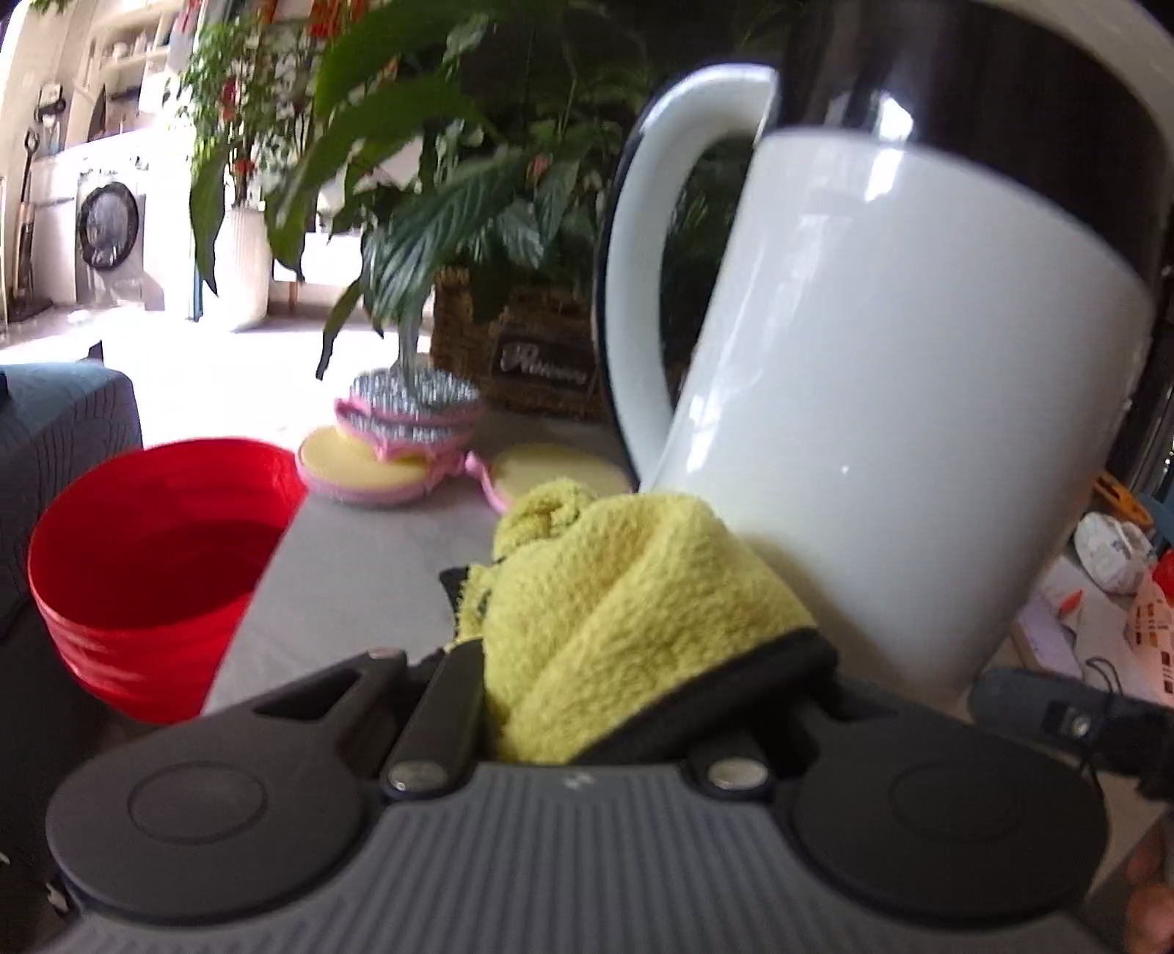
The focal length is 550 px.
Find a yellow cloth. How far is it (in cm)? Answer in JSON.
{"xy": [605, 604], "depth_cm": 8.2}
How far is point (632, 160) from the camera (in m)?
0.173
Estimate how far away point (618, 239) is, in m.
0.189
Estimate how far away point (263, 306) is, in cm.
204.1
